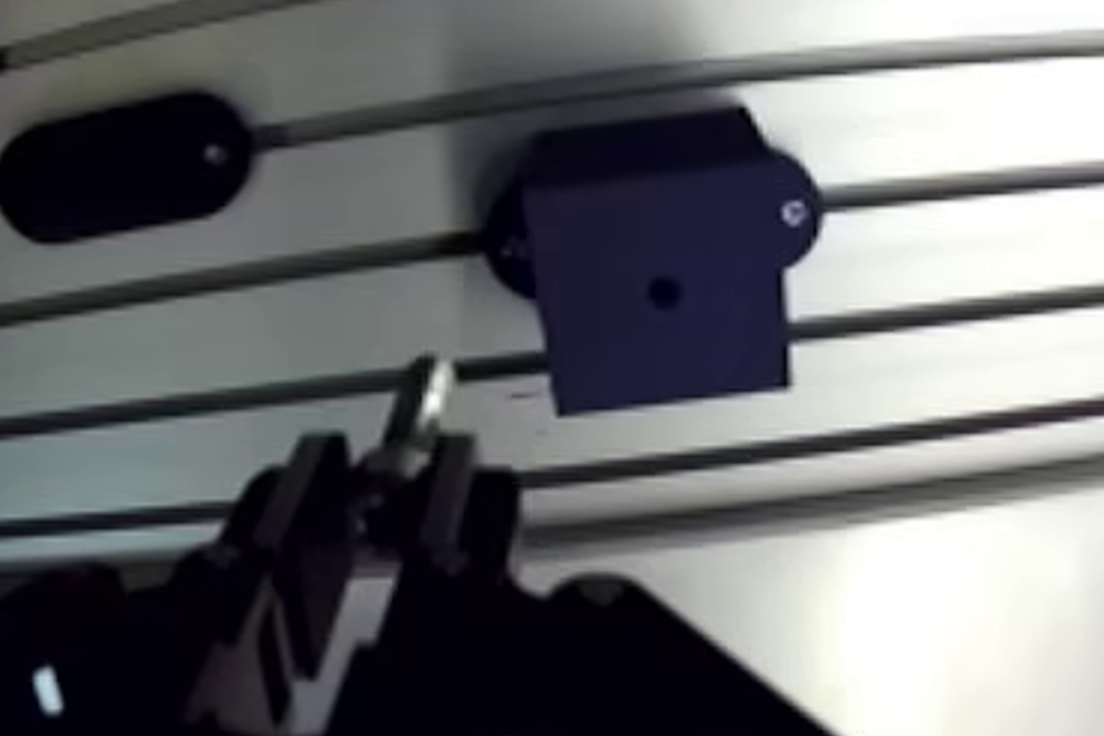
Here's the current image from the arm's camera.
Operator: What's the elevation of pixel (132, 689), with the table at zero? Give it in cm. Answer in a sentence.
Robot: Its height is 31.0 centimeters.
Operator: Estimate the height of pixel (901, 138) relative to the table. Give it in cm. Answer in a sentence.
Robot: It's 0.0 centimeters up.
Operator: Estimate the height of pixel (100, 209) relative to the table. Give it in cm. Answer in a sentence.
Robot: It's 1.6 centimeters up.
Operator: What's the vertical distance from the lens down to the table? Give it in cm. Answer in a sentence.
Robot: The camera is at 39.2 centimeters.
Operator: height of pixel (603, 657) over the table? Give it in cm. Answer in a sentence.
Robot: Its height is 29.4 centimeters.
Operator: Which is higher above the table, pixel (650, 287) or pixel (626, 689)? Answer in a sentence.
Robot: It's pixel (626, 689).
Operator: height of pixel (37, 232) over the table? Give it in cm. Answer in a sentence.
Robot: It's 1.7 centimeters up.
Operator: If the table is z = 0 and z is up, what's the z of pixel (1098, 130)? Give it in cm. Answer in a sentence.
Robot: Its height is 0.0 centimeters.
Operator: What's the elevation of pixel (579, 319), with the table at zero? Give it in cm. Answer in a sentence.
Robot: It's 6.9 centimeters up.
